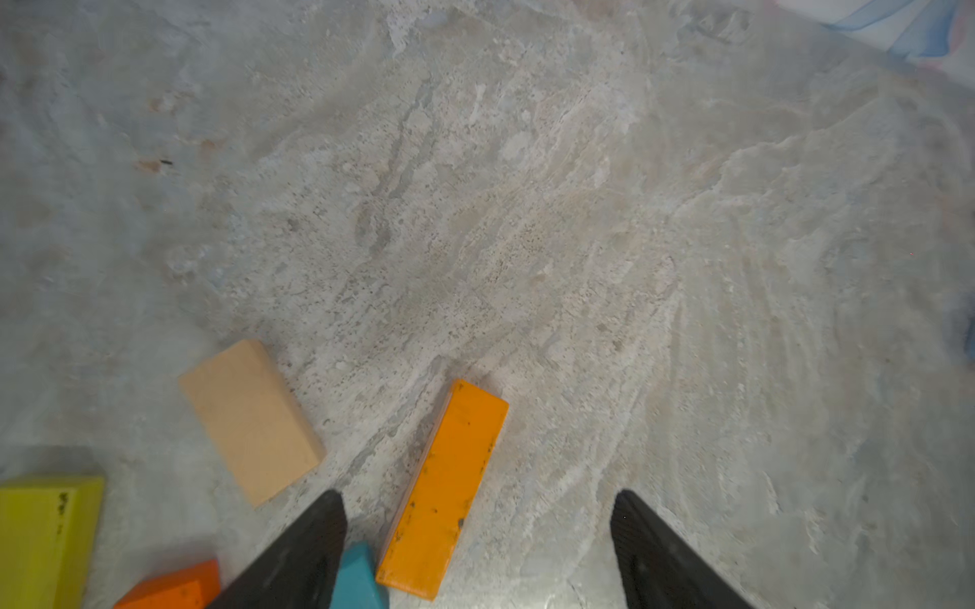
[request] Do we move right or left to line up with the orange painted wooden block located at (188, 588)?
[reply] left
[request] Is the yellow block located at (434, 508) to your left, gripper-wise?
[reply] yep
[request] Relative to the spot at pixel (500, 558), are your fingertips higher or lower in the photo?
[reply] higher
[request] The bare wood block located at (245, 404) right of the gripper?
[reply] nope
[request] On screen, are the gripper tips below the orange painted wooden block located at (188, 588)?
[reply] nope
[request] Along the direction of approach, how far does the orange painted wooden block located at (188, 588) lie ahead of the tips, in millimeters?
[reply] 8
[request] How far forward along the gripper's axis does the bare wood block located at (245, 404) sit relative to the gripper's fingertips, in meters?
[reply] 0.05
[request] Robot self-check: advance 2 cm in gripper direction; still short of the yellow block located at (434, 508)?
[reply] yep
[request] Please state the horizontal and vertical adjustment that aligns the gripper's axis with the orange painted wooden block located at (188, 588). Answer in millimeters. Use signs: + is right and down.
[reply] -111, 59
